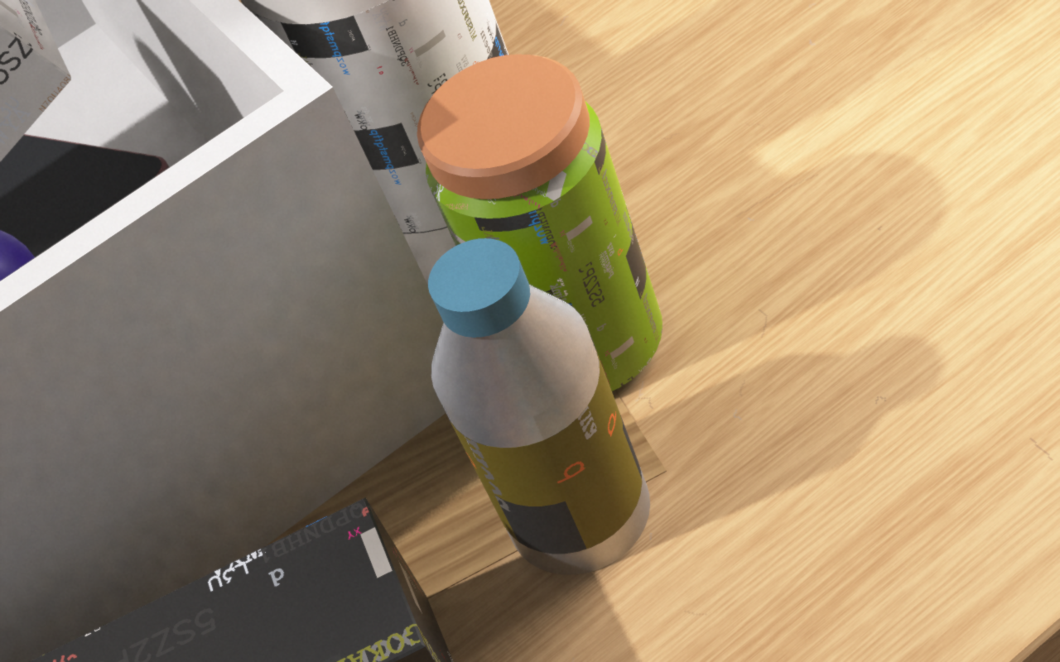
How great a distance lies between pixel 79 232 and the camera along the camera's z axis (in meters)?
0.537

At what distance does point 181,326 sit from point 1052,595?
0.308 m

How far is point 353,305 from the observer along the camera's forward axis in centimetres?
60.9

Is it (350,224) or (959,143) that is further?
(959,143)

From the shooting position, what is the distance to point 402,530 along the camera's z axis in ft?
2.104

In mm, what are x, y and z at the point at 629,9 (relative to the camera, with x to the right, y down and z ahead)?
(48, -155, 800)

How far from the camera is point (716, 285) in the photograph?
2.224ft

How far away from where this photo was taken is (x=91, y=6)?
2.857ft

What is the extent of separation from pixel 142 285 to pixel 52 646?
0.515 feet

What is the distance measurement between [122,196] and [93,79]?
0.110m

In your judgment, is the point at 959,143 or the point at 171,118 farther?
the point at 171,118

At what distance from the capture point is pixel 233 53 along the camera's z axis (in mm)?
593

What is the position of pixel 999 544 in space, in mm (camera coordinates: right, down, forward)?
(162, 73, 572)

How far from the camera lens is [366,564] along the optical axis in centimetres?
54.9

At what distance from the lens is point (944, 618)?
0.560 m

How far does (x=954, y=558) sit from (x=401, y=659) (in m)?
0.195

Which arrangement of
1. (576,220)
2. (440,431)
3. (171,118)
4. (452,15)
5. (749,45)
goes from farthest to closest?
(171,118)
(749,45)
(440,431)
(452,15)
(576,220)
